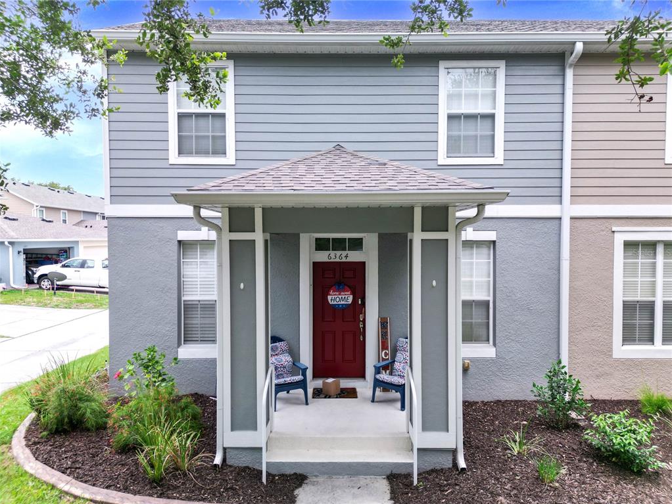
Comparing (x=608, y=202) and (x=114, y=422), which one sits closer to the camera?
(x=114, y=422)

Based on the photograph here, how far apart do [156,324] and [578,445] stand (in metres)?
6.09

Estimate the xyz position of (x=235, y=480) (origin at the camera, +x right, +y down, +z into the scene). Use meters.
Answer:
(-1.07, 2.42, 3.81)

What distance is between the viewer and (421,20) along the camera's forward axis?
4417mm

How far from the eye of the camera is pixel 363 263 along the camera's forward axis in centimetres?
590

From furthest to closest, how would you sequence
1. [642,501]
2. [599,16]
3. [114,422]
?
[599,16], [114,422], [642,501]

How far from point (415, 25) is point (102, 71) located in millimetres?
4727

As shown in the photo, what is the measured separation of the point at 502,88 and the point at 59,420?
7825 millimetres

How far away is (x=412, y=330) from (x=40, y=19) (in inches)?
227

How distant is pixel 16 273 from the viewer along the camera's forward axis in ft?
55.7

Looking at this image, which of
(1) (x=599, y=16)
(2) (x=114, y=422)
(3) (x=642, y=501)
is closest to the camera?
(3) (x=642, y=501)

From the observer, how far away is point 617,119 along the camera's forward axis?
574 centimetres

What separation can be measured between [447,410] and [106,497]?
355cm

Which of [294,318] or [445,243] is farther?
[294,318]

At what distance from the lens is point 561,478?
3.73 m

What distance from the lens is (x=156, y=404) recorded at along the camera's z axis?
14.2ft

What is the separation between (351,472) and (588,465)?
259 cm

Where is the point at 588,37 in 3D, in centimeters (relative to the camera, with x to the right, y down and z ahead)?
(382, -324, 543)

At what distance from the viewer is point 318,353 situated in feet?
19.5

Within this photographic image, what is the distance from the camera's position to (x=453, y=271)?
4.07 meters

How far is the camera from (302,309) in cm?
576

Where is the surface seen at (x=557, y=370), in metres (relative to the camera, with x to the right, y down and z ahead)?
(3.03, 1.62, 4.92)

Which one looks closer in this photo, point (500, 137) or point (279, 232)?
point (279, 232)
